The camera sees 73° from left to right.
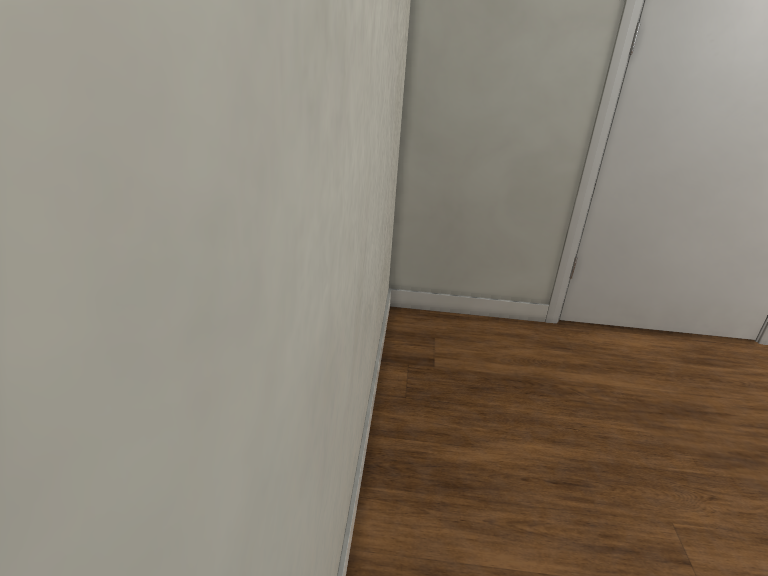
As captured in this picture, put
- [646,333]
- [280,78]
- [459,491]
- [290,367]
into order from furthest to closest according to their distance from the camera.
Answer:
1. [646,333]
2. [459,491]
3. [290,367]
4. [280,78]

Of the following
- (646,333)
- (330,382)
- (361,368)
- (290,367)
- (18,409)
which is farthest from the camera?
(646,333)

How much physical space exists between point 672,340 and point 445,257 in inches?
37.90

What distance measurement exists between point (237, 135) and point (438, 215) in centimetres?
173.3

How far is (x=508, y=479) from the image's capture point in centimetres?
138.7

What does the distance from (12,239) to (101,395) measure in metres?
0.06

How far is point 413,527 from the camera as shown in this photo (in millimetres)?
1241

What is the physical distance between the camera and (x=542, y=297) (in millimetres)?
2071

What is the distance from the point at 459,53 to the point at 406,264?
2.573 feet

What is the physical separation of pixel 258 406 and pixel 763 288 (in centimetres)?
224.0

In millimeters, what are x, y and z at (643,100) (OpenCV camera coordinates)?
(853, -617, 1697)

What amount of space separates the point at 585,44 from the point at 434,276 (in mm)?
952

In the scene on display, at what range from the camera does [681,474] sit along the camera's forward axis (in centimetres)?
144.1

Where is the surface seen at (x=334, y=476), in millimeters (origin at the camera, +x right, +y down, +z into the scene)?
(-78, 299, 818)

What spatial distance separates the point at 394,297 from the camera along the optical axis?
2.12 meters

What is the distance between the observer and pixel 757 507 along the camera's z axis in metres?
1.36

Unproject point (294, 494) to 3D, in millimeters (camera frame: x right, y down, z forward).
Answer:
(-85, 196, 491)

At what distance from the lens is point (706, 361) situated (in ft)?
6.35

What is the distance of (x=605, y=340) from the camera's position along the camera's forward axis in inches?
79.52

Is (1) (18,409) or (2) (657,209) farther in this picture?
(2) (657,209)

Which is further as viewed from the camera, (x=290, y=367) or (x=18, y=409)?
(x=290, y=367)

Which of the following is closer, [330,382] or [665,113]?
[330,382]

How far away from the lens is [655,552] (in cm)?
122.4
